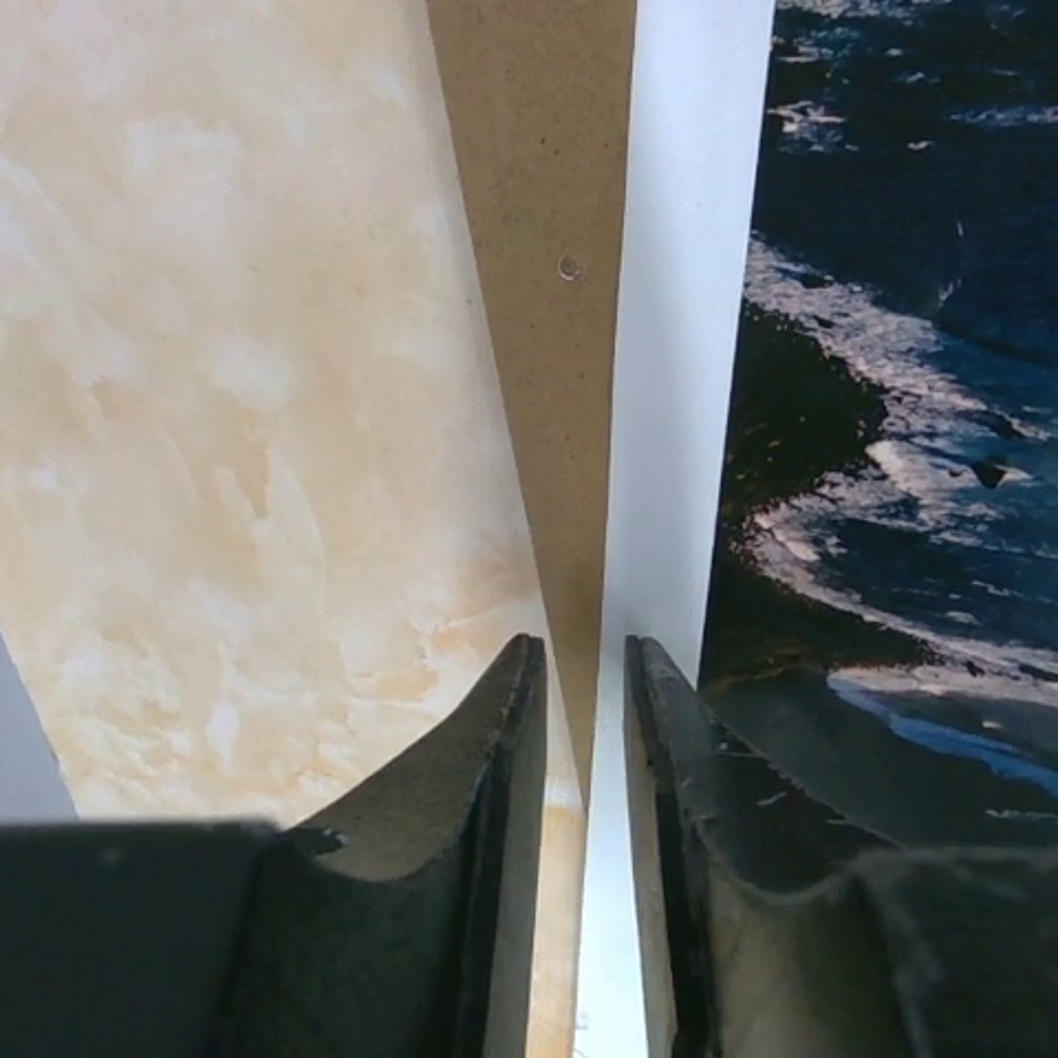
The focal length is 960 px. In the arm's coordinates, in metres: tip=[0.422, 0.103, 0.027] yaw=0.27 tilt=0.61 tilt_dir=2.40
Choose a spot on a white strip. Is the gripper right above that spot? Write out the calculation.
White strip: pixel (697, 98)
Going straight down, the gripper lands at: (601, 634)
Offset right in the picture ≈ 0.015 m
Offset up in the picture ≈ 0.079 m
Picture right, in the arm's axes = (cos(yaw), sin(yaw)) = (cos(0.27), sin(0.27)) = (0.964, 0.267)
Picture up, in the arm's axes = (-sin(yaw), cos(yaw)) = (-0.267, 0.964)
Move = offset right × picture right + offset up × picture up = 0.015 × (0.964, 0.267) + 0.079 × (-0.267, 0.964) = (-0.007, 0.080) m
Target = tip + move = (0.422, 0.103) + (-0.007, 0.080) = (0.415, 0.183) m
Distance to move = √((-0.007)² + 0.080²) = 0.080 m
Lined up (within 0.02 m)? 0.080 ≥ 0.02, so no
